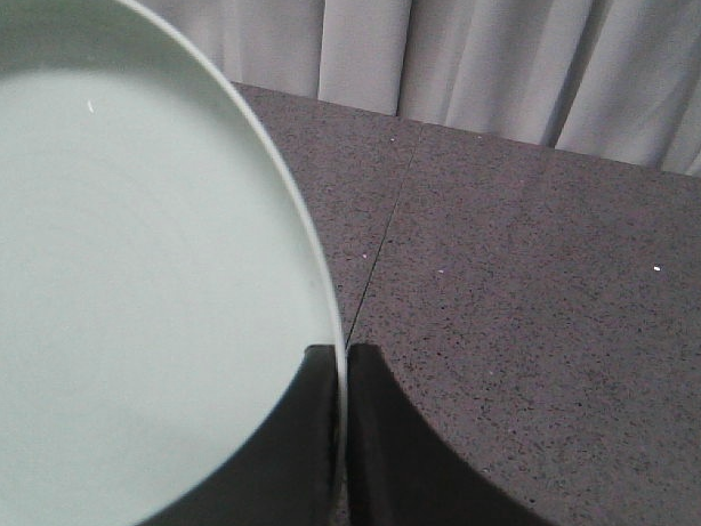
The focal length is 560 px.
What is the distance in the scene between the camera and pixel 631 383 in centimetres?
39.9

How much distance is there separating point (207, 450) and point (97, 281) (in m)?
0.05

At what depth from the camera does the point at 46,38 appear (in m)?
0.14

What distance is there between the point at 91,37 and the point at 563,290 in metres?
0.41

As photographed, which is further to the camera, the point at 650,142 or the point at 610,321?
the point at 650,142

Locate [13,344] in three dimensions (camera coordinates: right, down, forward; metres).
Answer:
(-0.092, 0.022, 0.154)

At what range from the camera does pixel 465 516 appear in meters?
0.06

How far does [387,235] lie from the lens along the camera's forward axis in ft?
1.65

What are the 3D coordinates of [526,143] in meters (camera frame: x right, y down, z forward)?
(0.203, -0.139, 0.648)

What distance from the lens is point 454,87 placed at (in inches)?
25.28

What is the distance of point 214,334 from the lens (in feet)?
0.46

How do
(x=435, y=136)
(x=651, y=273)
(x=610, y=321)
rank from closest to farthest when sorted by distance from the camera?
(x=610, y=321), (x=651, y=273), (x=435, y=136)

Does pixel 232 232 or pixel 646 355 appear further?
pixel 646 355

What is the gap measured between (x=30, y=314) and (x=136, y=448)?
1.83 inches

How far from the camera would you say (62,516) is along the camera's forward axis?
0.493 feet

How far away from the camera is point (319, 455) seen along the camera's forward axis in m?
0.08

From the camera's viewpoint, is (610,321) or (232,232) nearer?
(232,232)

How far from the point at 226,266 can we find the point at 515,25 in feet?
1.76

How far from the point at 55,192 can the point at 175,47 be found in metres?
0.06

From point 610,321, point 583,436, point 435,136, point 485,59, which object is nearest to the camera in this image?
point 583,436

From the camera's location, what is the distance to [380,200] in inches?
21.67

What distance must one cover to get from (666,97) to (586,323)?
0.964 feet

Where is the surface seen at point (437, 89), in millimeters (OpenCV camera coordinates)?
(103, -206, 660)
